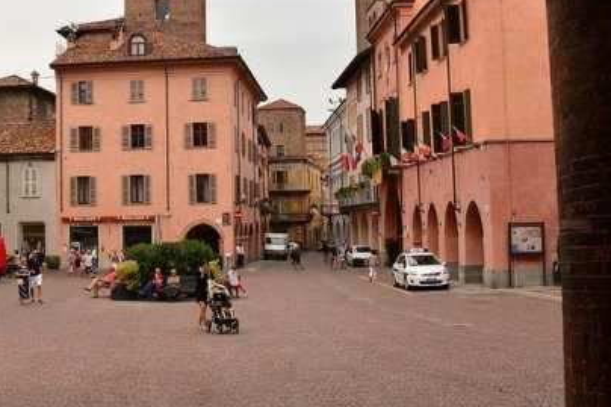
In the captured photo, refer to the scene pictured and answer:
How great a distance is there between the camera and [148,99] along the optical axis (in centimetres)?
5021

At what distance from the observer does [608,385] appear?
19.2ft

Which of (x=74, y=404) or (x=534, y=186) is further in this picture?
(x=534, y=186)

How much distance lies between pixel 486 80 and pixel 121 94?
2349 centimetres

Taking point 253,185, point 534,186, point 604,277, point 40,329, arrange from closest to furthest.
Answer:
point 604,277 → point 40,329 → point 534,186 → point 253,185

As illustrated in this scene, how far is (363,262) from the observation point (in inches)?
2251

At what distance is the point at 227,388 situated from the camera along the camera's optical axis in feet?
42.1

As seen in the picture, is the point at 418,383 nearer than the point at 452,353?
Yes

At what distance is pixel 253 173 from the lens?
63.2m

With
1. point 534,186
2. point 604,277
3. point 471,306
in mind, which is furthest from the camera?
point 534,186

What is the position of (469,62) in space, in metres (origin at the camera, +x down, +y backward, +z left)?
(-4.83, -33.95, -5.57)

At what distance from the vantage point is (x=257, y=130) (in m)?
74.0

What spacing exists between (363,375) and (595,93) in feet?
28.3

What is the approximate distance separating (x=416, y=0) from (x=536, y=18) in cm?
1436

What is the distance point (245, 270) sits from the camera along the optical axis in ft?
170

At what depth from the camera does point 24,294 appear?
2915cm

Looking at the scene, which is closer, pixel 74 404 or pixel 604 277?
pixel 604 277

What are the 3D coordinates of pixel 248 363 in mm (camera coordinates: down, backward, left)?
(2509, -15424, 899)

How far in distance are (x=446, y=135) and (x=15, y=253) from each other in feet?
85.1

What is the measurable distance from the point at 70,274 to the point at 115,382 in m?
35.5

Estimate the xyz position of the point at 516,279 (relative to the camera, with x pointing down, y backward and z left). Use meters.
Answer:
(2.41, -32.57, -6.74)

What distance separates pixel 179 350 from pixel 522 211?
58.5 feet

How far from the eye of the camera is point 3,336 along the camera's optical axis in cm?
1981
